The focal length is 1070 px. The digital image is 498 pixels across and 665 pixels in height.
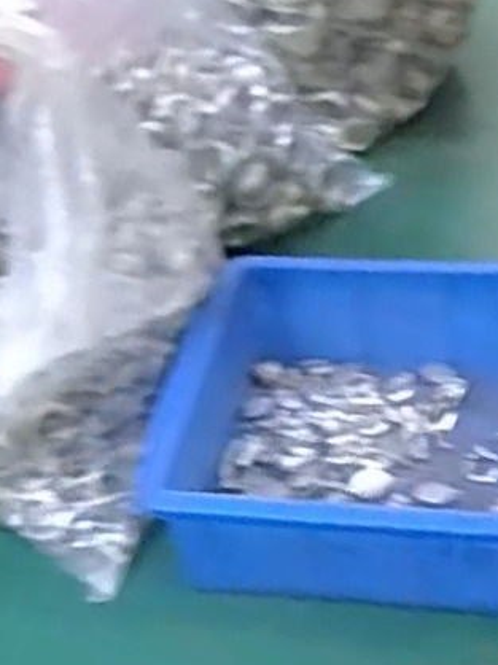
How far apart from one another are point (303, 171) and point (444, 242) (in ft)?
0.346

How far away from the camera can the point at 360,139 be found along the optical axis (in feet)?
2.529

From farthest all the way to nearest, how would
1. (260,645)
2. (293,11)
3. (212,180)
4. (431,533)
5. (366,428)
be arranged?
(293,11)
(212,180)
(366,428)
(260,645)
(431,533)

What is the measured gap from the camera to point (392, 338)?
57.5cm

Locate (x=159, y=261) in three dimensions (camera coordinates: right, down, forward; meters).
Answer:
(-0.044, -0.035, 0.538)

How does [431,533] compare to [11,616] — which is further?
[11,616]

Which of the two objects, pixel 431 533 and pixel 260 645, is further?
pixel 260 645

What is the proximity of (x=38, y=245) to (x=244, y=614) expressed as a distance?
0.191m

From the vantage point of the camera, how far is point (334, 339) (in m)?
0.586

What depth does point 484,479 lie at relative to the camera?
1.683ft

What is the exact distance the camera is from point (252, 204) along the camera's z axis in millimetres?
672

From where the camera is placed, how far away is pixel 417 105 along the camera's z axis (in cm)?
77.5

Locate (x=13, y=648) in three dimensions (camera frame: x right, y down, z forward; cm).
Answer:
(-10.7, 14.3, 48.5)

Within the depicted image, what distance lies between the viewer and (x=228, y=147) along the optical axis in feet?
2.118

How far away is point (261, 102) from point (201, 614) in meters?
0.320

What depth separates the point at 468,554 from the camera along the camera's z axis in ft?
1.431

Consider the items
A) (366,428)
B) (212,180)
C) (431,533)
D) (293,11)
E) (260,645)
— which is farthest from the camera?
(293,11)

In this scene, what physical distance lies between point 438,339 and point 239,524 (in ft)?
0.569

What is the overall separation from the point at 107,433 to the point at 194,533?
0.089 m

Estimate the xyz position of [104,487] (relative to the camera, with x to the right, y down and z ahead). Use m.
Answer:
(-0.070, 0.076, 0.523)

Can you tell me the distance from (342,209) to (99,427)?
267 mm

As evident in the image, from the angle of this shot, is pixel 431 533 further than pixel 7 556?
No

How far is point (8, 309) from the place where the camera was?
0.457 meters
